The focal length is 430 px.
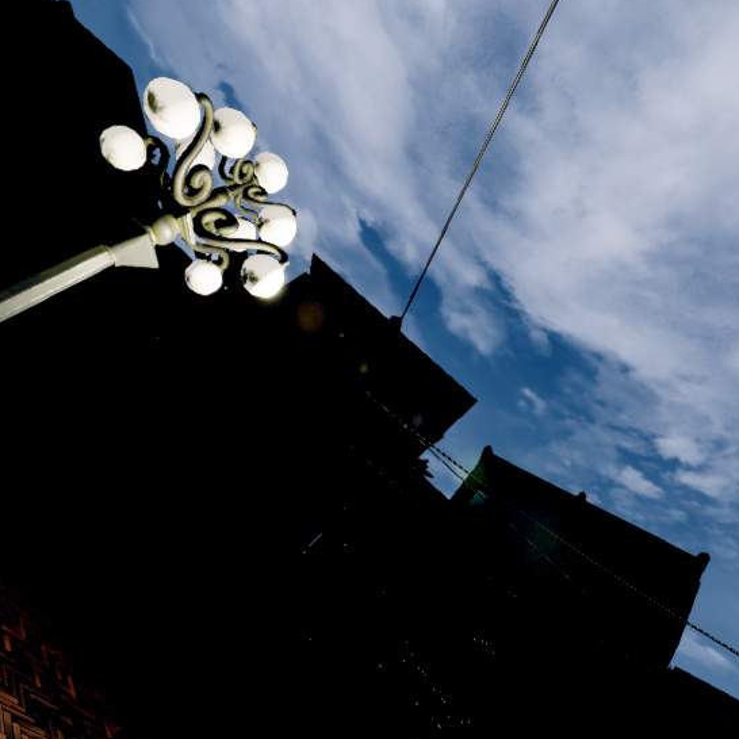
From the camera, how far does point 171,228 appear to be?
2.61 m

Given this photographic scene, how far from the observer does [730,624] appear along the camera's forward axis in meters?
66.1

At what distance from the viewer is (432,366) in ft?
74.0

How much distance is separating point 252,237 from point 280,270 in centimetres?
78

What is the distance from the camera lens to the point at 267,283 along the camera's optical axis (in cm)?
255

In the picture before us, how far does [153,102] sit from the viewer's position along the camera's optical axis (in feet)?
6.92

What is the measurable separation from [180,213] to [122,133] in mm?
691

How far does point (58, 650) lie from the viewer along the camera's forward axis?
5.21m

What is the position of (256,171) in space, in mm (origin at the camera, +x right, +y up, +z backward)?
(-742, 1303, -2956)

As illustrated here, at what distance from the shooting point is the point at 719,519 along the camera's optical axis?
7346 centimetres

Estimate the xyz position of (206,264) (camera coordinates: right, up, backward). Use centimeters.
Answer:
(-117, 75, -322)

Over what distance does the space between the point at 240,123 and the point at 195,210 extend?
0.57m

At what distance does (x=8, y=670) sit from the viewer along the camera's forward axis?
4102 millimetres

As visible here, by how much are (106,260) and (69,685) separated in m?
5.05

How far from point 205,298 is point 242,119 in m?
15.1

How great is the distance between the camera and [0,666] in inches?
160

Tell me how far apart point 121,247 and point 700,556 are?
2217 centimetres

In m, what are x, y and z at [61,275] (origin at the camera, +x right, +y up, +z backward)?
(-1.58, 0.48, -2.32)
